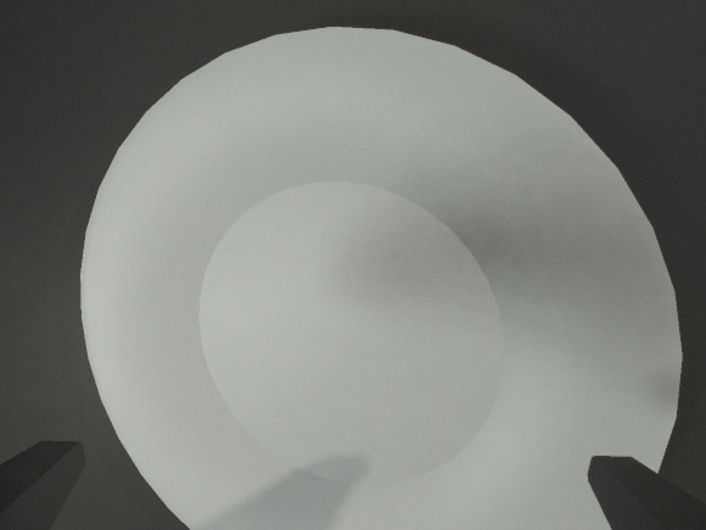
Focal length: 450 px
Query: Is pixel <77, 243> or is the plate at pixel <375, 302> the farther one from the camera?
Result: pixel <77, 243>
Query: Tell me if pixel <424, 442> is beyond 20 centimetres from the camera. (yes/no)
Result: no
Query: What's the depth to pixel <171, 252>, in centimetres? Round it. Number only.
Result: 15
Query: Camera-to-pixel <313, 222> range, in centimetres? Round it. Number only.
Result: 14
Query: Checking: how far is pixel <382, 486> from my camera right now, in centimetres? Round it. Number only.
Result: 15
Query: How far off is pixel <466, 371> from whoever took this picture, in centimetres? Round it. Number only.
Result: 13
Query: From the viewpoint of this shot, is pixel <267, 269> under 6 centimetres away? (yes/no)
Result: no
